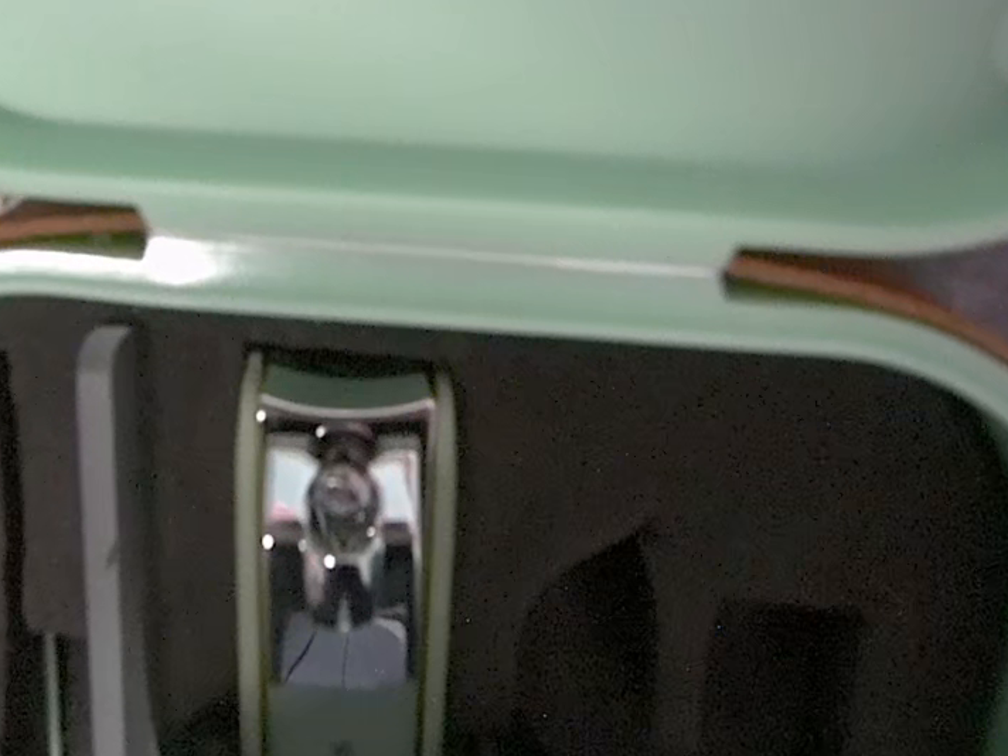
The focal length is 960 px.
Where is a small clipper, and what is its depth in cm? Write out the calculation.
Pixel: (344, 442)
Endpoints: (243, 738), (440, 741)
Apparent span = sqrt((440 - 243)^2 + (741 - 738)^2) = 197 px
Actual span: about 1.8 cm
Depth = focal length * actual span / apparent span = 960 * 1.8 / 197 = 8.8 cm
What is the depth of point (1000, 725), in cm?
8.5
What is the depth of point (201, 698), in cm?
9.1
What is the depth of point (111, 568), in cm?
8.7
